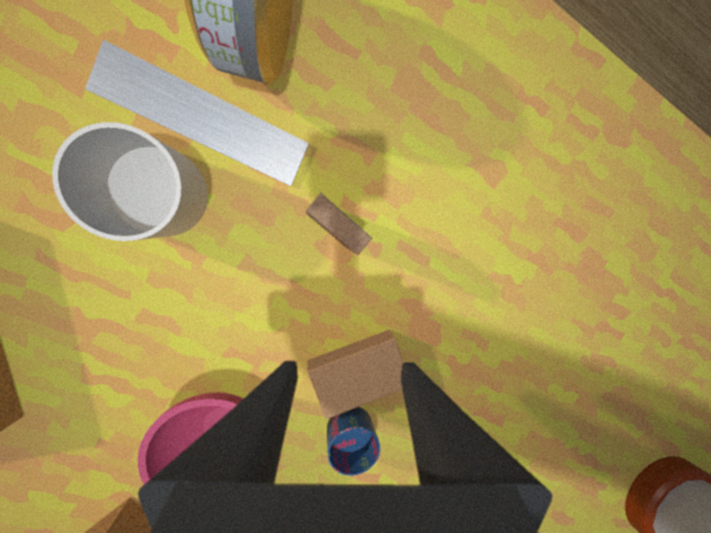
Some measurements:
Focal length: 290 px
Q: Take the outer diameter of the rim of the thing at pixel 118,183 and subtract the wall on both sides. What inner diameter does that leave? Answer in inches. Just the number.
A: 2
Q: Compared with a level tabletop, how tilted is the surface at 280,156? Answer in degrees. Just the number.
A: 0
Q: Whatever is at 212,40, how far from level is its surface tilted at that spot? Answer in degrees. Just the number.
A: 69
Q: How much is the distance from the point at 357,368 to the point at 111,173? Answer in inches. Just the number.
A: 8
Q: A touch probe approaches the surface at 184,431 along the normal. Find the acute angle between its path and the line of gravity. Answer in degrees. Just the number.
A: 42
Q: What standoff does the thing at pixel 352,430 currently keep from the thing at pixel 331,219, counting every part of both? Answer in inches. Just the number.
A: 5
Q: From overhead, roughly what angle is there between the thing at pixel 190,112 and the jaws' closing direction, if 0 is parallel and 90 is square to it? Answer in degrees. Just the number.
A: 23
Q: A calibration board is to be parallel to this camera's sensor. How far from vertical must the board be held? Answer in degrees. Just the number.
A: 78
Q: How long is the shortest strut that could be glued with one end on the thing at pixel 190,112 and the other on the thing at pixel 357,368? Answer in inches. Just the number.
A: 5
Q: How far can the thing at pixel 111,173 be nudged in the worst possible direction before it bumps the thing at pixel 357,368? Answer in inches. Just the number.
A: 5
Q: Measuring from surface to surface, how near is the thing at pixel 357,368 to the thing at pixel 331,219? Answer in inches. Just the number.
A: 3
